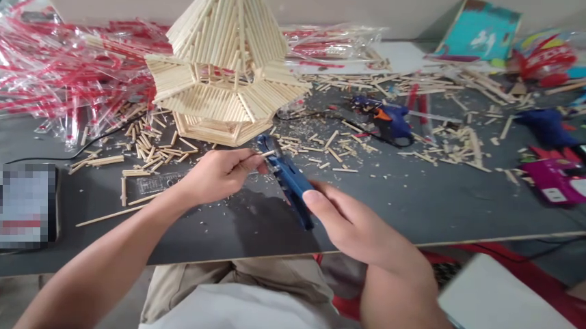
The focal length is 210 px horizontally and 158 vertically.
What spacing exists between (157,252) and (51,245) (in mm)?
143

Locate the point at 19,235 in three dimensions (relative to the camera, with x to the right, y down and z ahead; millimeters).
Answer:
(-361, 128, 183)

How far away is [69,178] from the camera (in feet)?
0.785

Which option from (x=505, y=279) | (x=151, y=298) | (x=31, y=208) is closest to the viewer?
(x=31, y=208)

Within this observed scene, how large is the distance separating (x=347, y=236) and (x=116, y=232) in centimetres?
24.4

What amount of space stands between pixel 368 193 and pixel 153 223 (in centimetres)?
33.7

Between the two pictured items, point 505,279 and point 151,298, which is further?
point 505,279

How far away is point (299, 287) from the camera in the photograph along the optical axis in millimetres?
362

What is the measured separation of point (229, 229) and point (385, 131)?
0.381 meters

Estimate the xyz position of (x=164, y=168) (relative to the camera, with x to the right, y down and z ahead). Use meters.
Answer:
(-0.204, 0.007, 0.304)

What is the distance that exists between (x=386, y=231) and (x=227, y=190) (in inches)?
6.33

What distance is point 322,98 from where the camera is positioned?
19.59 inches

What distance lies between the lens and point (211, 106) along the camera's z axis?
265mm

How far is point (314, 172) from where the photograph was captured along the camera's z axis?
1.296 ft

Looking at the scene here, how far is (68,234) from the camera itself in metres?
0.209

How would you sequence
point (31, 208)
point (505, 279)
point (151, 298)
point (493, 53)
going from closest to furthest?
point (31, 208)
point (151, 298)
point (505, 279)
point (493, 53)

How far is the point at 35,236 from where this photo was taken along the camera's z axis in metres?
0.189

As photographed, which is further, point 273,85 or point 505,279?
point 505,279

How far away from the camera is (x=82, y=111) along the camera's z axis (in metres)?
0.292

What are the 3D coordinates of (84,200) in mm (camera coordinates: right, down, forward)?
(-300, 70, 234)

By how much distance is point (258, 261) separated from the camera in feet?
1.216

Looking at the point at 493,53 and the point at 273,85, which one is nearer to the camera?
the point at 273,85

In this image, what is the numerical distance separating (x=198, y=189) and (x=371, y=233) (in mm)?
177
